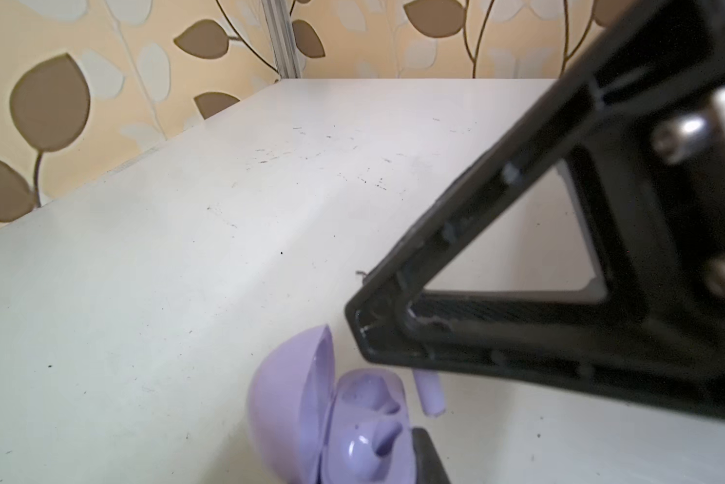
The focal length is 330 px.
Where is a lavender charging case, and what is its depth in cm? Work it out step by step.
Position in the image: (333, 433)
Endpoints: (260, 455), (410, 432)
Apparent size = √((410 - 260)² + (455 - 432)²) = 152 px
True size ≈ 3.4 cm
Depth = focal length × true size / apparent size = 330 × 3.4 / 152 = 7.4 cm
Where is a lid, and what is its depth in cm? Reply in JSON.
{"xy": [290, 393], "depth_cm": 7.1}
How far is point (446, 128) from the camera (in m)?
0.40
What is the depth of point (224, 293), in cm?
24.1
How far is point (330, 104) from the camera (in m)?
0.53
